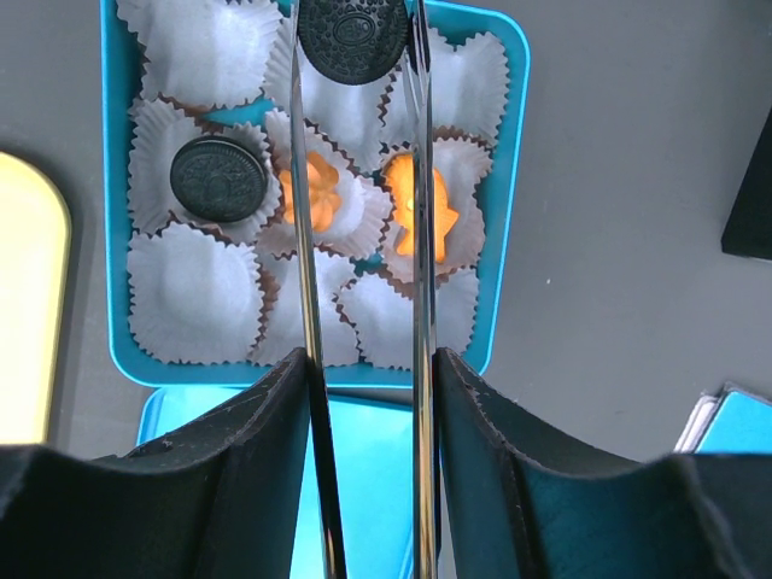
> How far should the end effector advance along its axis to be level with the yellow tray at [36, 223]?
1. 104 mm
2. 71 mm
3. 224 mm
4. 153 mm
1. 104 mm
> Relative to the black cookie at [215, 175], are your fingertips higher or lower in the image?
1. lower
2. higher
1. lower
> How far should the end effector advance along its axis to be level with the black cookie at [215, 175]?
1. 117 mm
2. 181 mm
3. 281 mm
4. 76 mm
1. 117 mm
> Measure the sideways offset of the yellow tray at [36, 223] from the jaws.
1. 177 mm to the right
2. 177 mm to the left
2. 177 mm to the left
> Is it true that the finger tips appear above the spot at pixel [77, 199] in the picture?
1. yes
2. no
2. no
